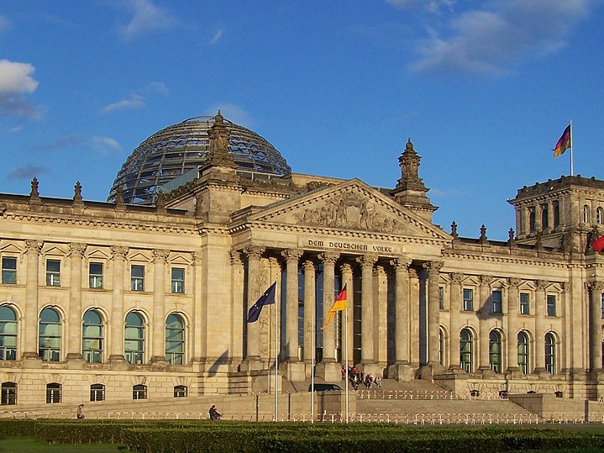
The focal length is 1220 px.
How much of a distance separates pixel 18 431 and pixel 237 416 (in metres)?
22.4

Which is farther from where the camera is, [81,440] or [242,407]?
[242,407]

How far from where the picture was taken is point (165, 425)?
48230mm

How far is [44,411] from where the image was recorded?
227ft

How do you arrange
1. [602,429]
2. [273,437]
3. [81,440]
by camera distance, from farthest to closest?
1. [602,429]
2. [81,440]
3. [273,437]

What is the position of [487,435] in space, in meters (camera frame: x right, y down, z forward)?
(6.80, 7.67, 44.96)

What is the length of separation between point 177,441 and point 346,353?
3593 cm

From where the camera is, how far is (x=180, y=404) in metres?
72.6

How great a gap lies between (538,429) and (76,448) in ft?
60.3

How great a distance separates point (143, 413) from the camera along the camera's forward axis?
6988cm

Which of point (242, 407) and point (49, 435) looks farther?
point (242, 407)

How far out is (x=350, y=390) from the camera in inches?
3083

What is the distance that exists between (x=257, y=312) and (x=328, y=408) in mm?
7338

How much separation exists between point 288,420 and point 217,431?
2903 cm

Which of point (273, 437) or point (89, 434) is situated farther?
point (89, 434)

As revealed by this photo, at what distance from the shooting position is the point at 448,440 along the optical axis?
42704mm

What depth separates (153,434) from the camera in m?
43.4

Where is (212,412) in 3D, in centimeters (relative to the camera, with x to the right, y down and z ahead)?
(-514, 1073, 7023)

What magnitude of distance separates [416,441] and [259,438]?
5464 millimetres

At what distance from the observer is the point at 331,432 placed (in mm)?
44922

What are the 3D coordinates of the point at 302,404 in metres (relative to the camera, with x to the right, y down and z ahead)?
(0.05, 11.00, 75.31)

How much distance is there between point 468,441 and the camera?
1706 inches

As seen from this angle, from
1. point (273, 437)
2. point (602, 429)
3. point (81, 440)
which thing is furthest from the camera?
point (602, 429)
